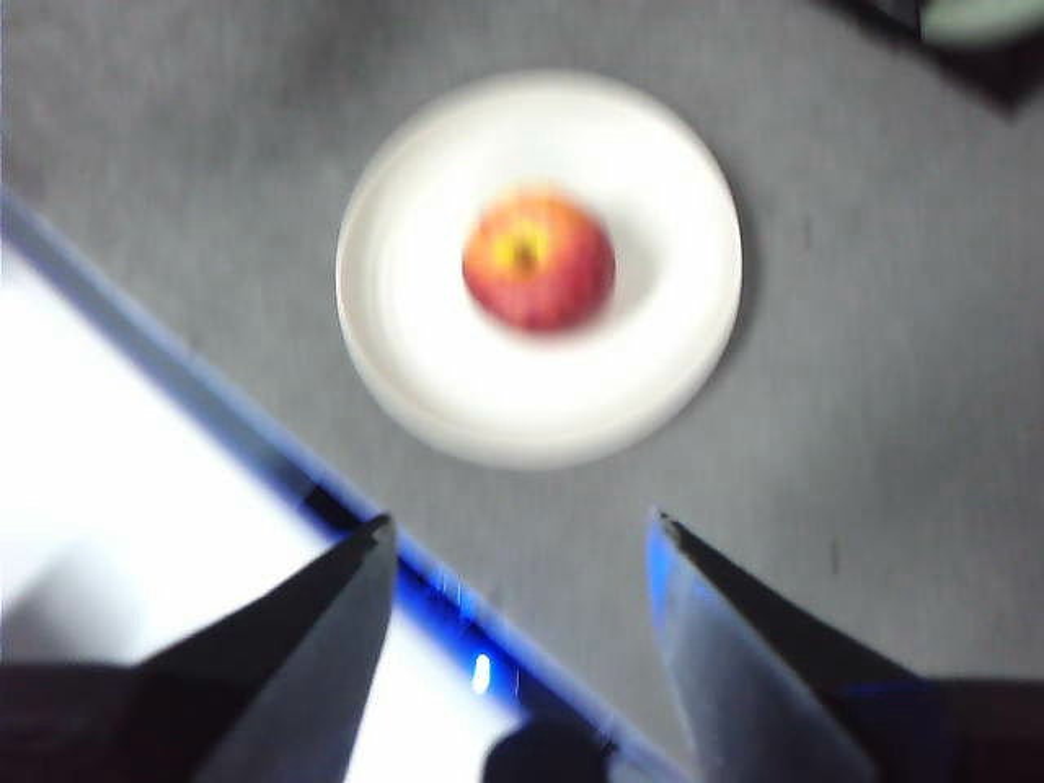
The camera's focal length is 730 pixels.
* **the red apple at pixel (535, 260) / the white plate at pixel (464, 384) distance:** 3 in
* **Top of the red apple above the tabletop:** 3 in
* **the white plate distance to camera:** 15 in
